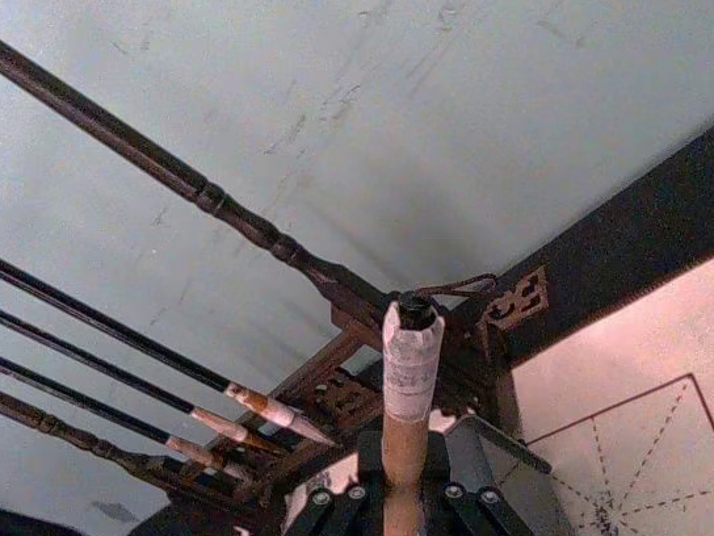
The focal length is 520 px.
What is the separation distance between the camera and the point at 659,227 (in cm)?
28.2

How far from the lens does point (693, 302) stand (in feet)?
0.77

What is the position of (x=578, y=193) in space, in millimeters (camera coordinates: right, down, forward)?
(147, -49, 338)

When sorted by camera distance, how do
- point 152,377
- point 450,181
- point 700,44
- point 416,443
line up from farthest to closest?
point 152,377 > point 450,181 > point 700,44 > point 416,443

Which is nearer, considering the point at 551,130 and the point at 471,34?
the point at 471,34

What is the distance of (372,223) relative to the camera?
376mm

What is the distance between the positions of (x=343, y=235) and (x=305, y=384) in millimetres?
124

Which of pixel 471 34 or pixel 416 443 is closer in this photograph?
pixel 416 443

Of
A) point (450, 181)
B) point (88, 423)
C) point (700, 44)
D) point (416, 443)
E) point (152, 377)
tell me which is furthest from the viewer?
point (88, 423)

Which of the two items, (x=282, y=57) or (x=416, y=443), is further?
(x=282, y=57)

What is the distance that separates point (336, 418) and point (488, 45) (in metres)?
0.24

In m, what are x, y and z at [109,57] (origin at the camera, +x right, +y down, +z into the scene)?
(-0.148, -0.126, 0.317)

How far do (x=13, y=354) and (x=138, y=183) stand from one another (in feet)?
1.01

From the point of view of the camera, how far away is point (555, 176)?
13.05 inches

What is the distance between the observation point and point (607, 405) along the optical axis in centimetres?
24.5

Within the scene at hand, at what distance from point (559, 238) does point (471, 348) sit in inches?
4.35

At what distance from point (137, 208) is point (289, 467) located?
22.2 cm

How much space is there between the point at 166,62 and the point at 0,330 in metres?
0.37

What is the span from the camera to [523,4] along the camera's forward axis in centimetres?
26.9

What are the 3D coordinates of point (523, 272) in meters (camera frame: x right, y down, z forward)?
(0.119, 0.003, 0.364)

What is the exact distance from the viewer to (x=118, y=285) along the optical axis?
45.5 centimetres

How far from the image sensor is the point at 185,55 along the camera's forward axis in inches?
12.20

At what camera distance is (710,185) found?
10.60 inches
